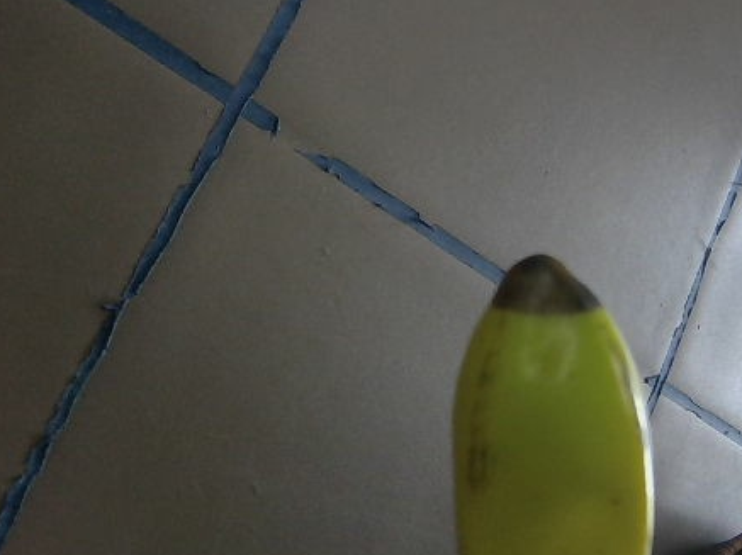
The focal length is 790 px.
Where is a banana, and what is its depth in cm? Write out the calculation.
Pixel: (554, 481)
Edges: (454, 438), (647, 438)
Apparent size = 647 − 454 = 193 px
True size ≈ 3.1 cm
Distance from the camera = focal length × true size ÷ apparent size = 790 × 3.1 ÷ 193 = 12.7 cm
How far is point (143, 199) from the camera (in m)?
0.354
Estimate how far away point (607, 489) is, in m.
0.121
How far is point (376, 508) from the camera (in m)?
0.448
